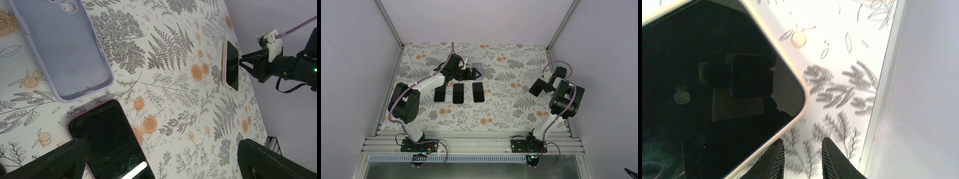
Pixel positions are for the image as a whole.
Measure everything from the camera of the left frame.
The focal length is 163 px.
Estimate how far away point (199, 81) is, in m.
0.372
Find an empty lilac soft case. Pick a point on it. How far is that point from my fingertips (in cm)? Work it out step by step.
Where the fingertips would meet: at (162, 147), depth ≈ 9.5 cm
Empty lilac soft case: at (63, 48), depth ≈ 19.9 cm
Ahead = object depth - fingertip depth = 19.9 - 9.5 = 10.4 cm
Right of the fingertips ≈ -12.0 cm
Down from the fingertips ≈ -8.5 cm
Straight-line distance = √(ahead² + right² + down²) = √(10.4² + (-12.0)² + (-8.5)²) = 18.0 cm
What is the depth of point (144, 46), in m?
0.283
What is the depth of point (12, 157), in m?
0.154
